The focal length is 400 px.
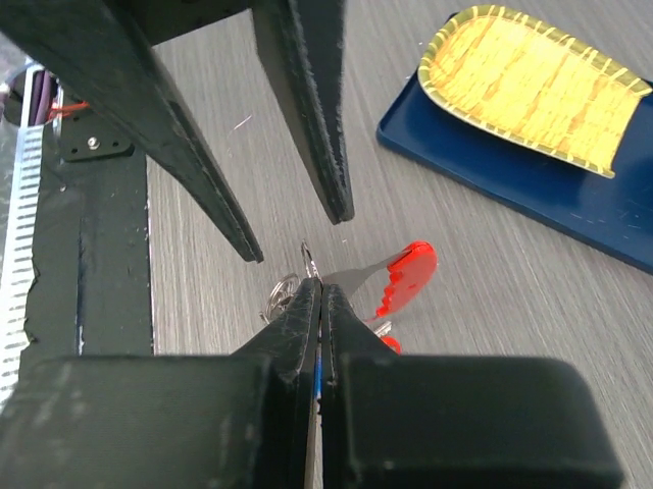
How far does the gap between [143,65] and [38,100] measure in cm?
45.3

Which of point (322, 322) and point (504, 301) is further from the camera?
point (504, 301)

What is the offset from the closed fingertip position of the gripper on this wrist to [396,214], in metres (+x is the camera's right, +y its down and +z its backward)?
(0.066, -0.045, -0.221)

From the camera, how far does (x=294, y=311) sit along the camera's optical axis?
0.366 ft

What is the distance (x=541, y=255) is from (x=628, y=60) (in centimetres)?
27.9

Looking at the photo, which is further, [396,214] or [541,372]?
[396,214]

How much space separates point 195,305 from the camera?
33.8 cm

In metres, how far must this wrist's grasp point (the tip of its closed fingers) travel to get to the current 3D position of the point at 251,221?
0.232

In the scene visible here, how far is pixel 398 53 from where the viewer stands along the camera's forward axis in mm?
450

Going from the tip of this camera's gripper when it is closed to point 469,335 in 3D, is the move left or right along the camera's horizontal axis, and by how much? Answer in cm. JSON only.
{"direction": "right", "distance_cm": 12.0}

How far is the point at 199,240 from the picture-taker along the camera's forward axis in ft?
1.181

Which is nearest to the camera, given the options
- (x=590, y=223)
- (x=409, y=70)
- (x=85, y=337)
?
(x=85, y=337)

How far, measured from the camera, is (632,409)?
12.07 inches

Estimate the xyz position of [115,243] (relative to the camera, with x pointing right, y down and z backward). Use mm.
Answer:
(-191, 0, -357)

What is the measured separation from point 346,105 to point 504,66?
17.7cm

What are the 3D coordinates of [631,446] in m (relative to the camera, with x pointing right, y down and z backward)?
(0.227, 0.152, -0.296)

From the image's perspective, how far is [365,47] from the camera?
45.3cm

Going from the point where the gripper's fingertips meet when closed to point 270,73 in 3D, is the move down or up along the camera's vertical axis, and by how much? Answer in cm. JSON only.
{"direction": "up", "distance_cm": 7.2}

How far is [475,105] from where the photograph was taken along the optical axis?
404 millimetres

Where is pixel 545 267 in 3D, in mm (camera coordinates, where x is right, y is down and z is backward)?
(192, 21, -351)

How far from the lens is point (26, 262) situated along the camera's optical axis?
0.349 m

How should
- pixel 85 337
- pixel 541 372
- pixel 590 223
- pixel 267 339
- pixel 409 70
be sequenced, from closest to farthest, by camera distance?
pixel 541 372 < pixel 267 339 < pixel 85 337 < pixel 590 223 < pixel 409 70

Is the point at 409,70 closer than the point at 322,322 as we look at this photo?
No

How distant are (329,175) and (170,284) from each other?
0.269 m

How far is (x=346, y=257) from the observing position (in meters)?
0.355

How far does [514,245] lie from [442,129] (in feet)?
0.448
